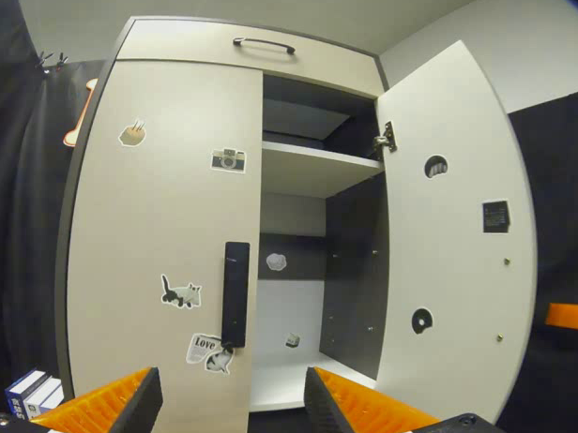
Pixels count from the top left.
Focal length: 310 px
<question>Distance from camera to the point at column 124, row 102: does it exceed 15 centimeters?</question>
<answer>yes</answer>
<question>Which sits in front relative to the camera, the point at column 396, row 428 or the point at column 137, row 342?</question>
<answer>the point at column 396, row 428</answer>
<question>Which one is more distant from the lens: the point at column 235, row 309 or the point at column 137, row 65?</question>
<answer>the point at column 137, row 65</answer>
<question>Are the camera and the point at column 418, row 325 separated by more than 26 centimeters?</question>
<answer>yes</answer>
